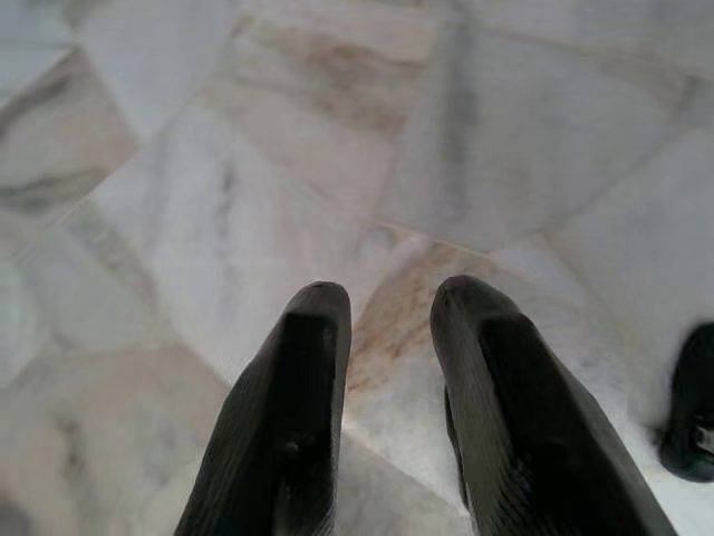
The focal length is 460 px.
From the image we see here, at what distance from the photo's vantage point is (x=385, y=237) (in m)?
0.679

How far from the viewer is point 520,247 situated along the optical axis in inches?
25.11

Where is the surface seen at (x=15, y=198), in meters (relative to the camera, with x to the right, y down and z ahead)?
(-0.670, -0.138, 0.874)

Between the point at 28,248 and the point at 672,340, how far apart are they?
1092 millimetres

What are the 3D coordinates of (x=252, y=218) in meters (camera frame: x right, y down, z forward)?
(-0.175, -0.082, 0.738)

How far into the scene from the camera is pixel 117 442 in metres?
0.803

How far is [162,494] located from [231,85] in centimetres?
71.7

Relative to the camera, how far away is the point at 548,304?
0.625 metres

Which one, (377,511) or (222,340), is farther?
(222,340)

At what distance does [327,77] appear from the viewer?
73.8 centimetres

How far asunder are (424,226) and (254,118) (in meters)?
0.351

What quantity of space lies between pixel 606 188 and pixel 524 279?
0.168 m

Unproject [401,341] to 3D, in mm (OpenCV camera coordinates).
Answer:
(60, 105, 663)

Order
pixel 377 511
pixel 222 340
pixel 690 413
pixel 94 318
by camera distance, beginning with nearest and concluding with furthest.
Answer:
pixel 690 413 < pixel 377 511 < pixel 222 340 < pixel 94 318

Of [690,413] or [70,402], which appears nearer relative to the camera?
[690,413]

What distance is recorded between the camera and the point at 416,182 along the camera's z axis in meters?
0.676

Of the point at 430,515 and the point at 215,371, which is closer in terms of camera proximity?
the point at 430,515

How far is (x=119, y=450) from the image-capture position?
31.53 inches

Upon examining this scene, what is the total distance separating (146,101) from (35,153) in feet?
0.819

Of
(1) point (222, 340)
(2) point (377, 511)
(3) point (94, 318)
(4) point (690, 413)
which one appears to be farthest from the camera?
(3) point (94, 318)

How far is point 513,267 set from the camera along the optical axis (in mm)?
638

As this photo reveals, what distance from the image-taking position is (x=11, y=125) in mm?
880

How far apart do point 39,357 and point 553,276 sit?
0.917 metres
